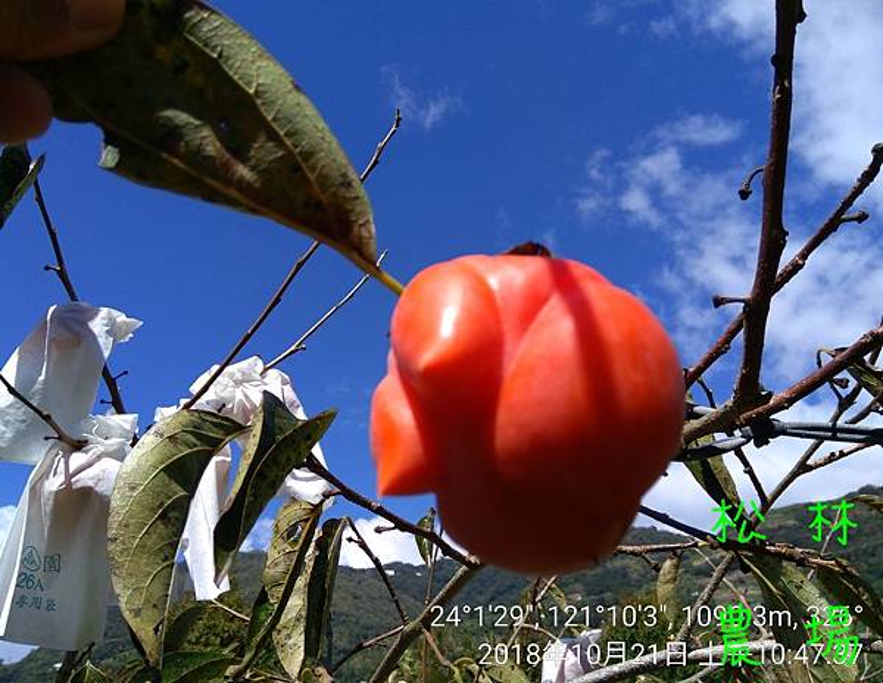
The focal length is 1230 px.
Q1. Work out whether the green leaf located at (158,517) or the tree branch located at (793,261) is the more distant one.
A1. The tree branch.

Q2. How far does the tree branch located at (793,261) sit from the green leaf located at (158,517)? Roughly is fine. Write numbers in words.
A2. Thirty-four centimetres.

